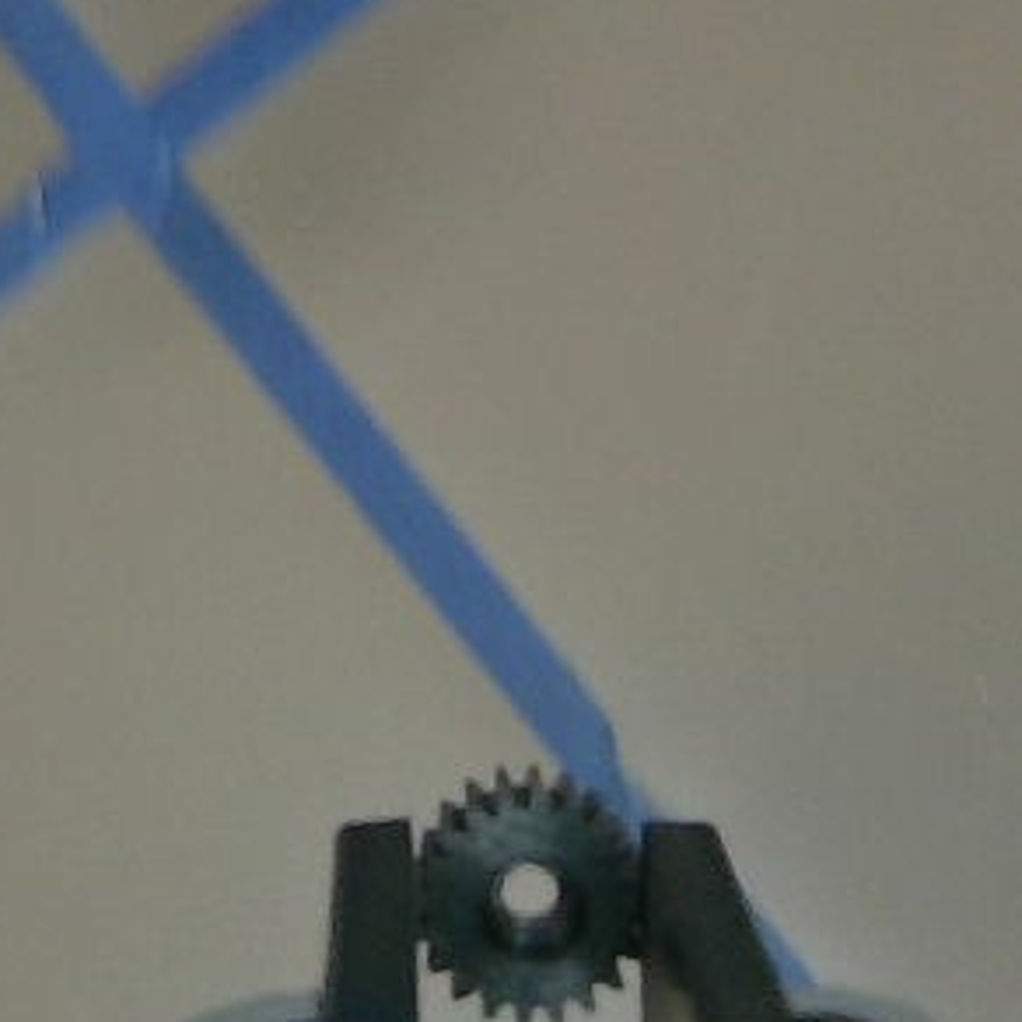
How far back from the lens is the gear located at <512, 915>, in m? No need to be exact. 0.14 m
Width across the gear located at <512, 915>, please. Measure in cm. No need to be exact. 2 cm
